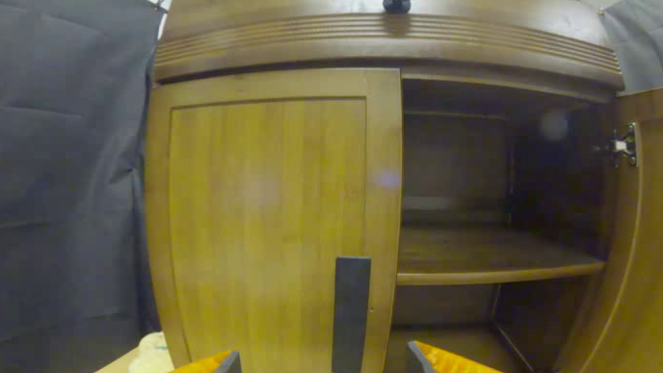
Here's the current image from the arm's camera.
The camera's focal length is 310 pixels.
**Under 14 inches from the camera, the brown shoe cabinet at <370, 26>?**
yes

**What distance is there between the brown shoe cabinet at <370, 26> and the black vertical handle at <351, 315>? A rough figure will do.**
The 3D distance between the brown shoe cabinet at <370, 26> and the black vertical handle at <351, 315> comes to 10 inches.

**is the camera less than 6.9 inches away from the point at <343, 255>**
no

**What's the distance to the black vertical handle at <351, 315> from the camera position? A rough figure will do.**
Measured from the camera, the black vertical handle at <351, 315> is 9 inches away.

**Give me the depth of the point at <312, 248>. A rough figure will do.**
The camera depth at the point at <312, 248> is 9 inches.

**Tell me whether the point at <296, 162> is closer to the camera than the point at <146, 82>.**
yes

